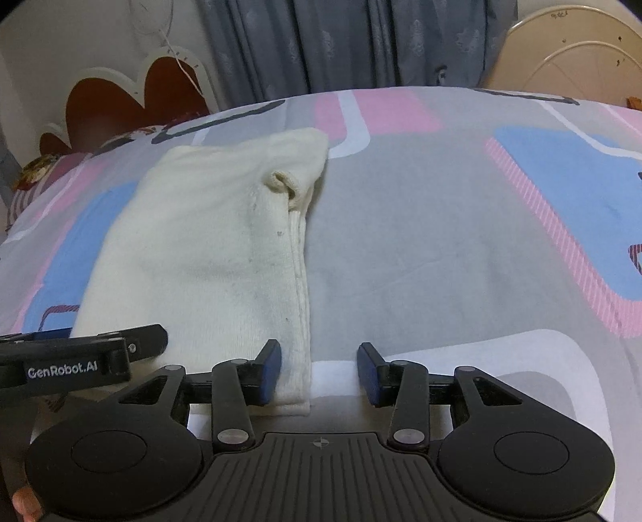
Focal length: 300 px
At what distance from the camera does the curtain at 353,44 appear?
36.9 inches.
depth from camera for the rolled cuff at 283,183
7.6 inches.
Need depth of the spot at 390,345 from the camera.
5.5 inches.
